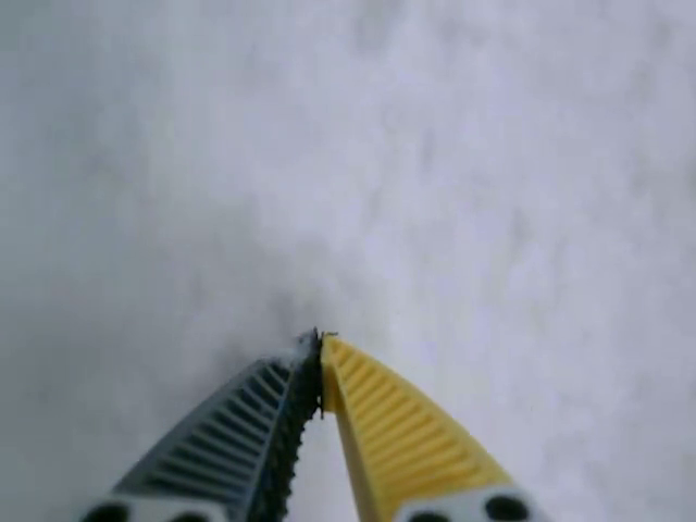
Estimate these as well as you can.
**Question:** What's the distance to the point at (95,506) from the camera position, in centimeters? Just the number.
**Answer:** 7.5

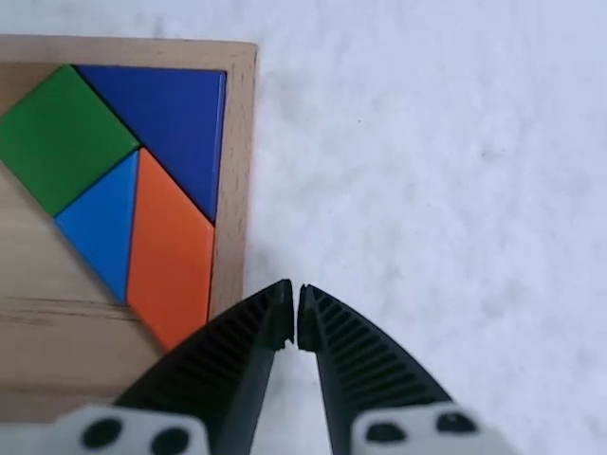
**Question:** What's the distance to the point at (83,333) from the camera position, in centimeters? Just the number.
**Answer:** 14.3

